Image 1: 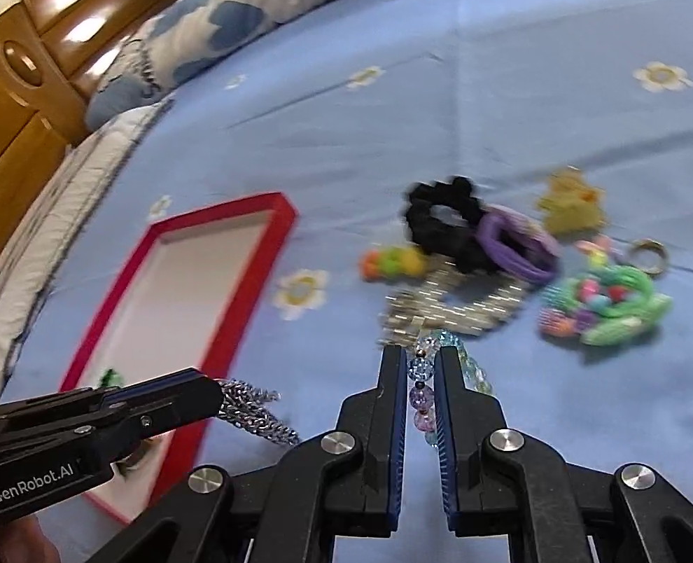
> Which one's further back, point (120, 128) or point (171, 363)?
Point (120, 128)
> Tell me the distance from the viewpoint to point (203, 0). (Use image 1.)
Around 86.9 cm
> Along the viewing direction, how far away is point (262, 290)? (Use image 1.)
Around 32.9 cm
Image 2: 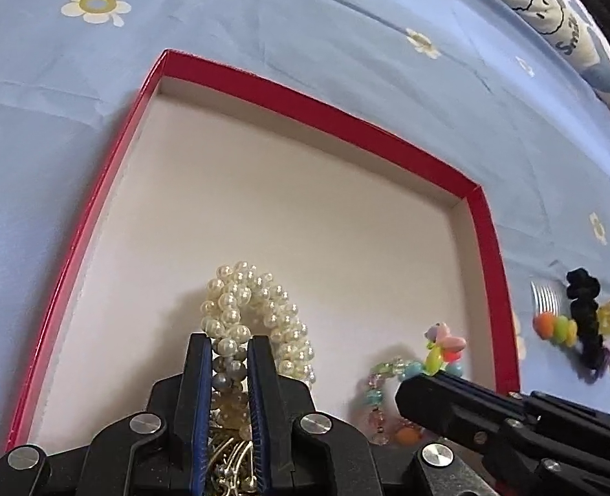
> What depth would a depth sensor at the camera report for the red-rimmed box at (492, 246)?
Around 22.6 cm
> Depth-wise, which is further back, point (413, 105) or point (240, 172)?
Point (413, 105)
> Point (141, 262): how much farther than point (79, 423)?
Around 3.8 cm
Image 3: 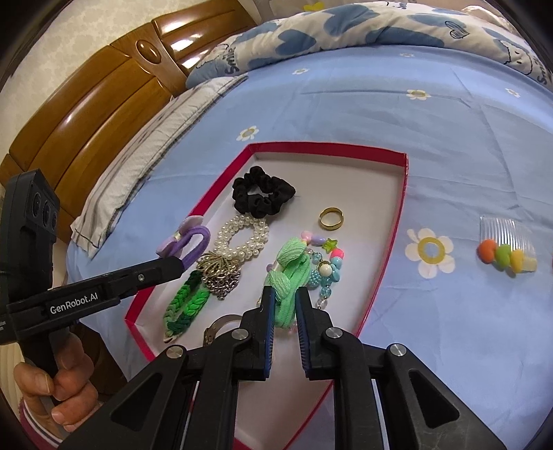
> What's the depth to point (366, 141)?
Around 23.4 cm
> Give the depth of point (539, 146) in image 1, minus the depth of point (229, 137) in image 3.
-9.2 cm
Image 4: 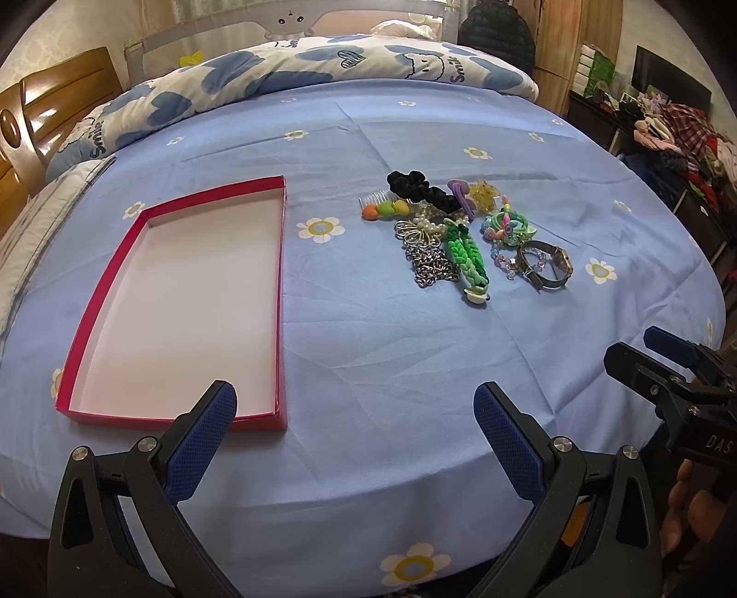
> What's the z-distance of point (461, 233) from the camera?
Around 25.5 cm
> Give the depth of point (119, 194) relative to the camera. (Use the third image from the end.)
Around 15.3 cm
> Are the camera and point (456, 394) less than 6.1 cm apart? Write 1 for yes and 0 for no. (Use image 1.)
0
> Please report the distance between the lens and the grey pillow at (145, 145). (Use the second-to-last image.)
Around 45.3 cm
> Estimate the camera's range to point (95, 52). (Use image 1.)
Around 107.9 cm
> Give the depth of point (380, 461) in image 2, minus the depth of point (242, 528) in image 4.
-4.5 cm
